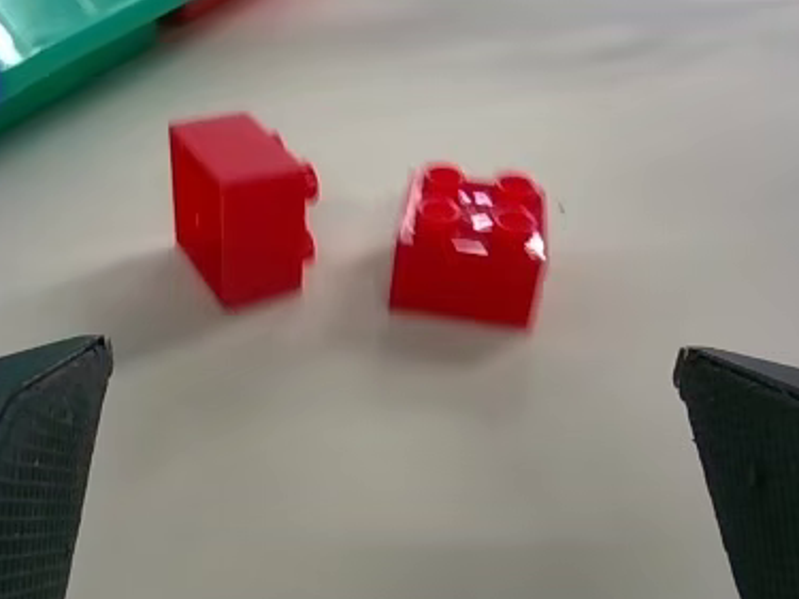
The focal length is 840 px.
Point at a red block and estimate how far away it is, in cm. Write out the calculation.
Pixel: (474, 235)
Opposite edges: (400, 232), (547, 255)
Apparent size = sqrt((547 - 400)^2 + (255 - 232)^2) = 149 px
Real size ≈ 3.1 cm
Depth = focal length * real size / apparent size = 840 * 3.1 / 149 = 17.5 cm
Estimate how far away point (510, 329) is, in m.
0.182
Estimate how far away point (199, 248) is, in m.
0.189
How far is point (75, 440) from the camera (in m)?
0.090
